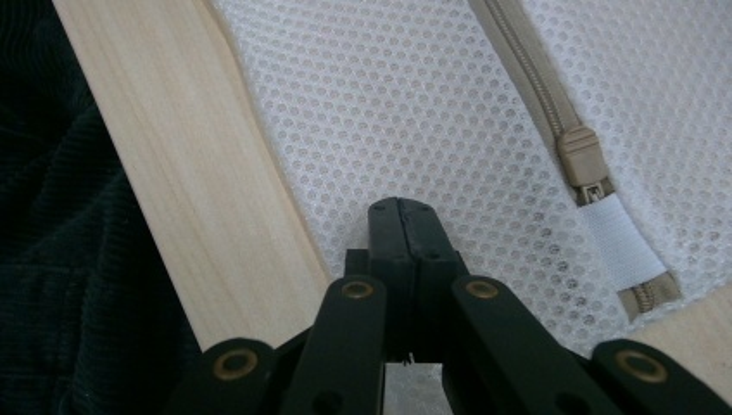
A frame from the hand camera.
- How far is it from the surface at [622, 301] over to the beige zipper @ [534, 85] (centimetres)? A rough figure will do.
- 7 centimetres
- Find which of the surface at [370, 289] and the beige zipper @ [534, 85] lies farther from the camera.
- the beige zipper @ [534, 85]
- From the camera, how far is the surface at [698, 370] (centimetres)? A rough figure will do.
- 10 centimetres
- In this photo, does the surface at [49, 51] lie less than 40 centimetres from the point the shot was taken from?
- yep
